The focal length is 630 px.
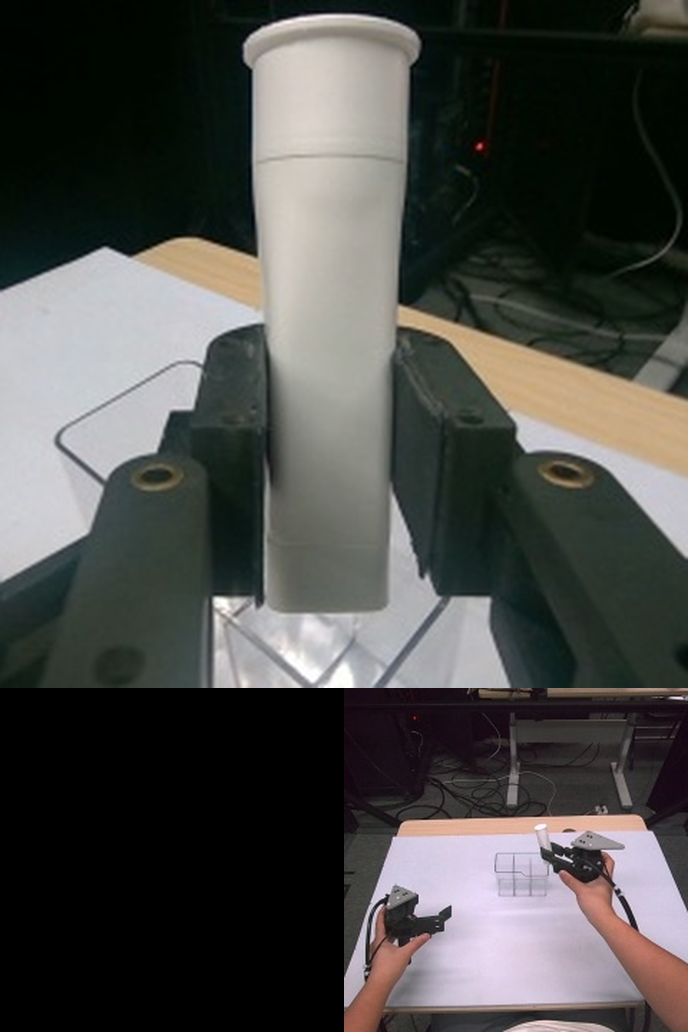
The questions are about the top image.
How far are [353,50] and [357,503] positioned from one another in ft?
0.20

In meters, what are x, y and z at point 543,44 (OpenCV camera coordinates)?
(0.297, -0.454, 0.979)

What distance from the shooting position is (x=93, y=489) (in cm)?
18.8

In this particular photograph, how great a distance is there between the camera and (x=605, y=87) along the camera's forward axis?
1408 mm

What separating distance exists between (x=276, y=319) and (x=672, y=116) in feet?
6.31

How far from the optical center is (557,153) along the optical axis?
1632 millimetres

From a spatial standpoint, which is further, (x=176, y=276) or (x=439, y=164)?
(x=439, y=164)

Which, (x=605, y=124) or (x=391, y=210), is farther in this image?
(x=605, y=124)

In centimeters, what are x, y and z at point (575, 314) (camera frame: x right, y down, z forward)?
(59.9, -8.0, 172.0)

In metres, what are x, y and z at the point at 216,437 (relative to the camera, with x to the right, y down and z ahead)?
(-0.014, 0.010, 0.066)

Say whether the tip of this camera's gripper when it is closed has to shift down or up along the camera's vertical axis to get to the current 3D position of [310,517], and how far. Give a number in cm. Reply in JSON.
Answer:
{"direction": "down", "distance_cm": 1.9}

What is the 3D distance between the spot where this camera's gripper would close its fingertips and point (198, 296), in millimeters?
401

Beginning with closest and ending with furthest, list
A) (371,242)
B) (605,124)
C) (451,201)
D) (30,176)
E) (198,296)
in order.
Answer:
(371,242)
(198,296)
(30,176)
(605,124)
(451,201)

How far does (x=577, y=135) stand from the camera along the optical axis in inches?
60.10

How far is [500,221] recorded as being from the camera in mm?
2063

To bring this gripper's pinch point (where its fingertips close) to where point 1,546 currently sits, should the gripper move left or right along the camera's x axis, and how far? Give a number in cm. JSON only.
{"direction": "left", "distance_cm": 16.1}

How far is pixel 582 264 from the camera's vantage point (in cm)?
187.0

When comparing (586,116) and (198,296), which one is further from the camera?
(586,116)

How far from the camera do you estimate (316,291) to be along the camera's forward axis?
8.0cm

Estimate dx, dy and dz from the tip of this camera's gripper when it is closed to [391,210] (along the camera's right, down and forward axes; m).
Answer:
(0.010, -0.023, -0.031)

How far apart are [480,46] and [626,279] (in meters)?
1.05

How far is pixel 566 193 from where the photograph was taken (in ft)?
5.29

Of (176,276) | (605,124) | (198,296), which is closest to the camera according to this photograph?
(198,296)

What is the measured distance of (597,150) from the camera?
1457 millimetres

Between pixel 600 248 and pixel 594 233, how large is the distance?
3.19 inches

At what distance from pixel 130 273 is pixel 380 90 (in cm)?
49.2

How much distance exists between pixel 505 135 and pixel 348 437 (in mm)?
1997
